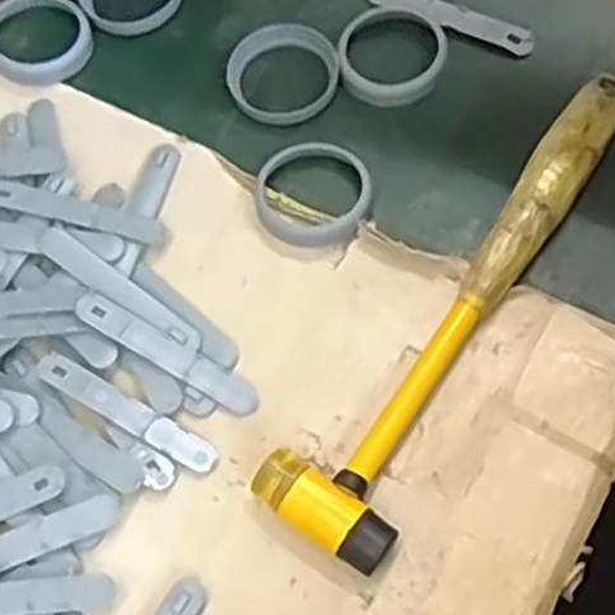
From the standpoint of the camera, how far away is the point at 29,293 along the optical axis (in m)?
0.426

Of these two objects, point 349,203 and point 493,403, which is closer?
point 493,403

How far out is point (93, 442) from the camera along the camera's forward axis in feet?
1.314

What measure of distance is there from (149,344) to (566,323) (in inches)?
7.61

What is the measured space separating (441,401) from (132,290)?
154mm

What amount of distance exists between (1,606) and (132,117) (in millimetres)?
256

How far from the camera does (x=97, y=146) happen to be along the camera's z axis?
474 mm

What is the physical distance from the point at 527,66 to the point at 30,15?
0.279 m

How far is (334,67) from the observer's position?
0.480m

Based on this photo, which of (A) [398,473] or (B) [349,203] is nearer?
(A) [398,473]

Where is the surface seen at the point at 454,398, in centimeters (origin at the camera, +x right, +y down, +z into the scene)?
(6.6, 4.1, 40.2)

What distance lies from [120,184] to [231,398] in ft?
0.443

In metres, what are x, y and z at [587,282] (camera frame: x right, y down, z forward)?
(0.131, -0.011, 0.421)

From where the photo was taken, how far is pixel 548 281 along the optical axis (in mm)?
422

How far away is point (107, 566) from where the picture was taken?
0.380m

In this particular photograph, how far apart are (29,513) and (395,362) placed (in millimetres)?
176

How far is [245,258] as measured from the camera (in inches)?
17.37

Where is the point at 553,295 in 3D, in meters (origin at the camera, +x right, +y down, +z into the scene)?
(0.115, -0.005, 0.419)

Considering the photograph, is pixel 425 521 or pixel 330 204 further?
pixel 330 204

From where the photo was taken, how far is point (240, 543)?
38.6 centimetres

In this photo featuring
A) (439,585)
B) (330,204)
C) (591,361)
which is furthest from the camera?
(330,204)

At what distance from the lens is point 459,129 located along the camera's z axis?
468 mm

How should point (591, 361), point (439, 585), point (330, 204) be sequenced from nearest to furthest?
point (439, 585), point (591, 361), point (330, 204)
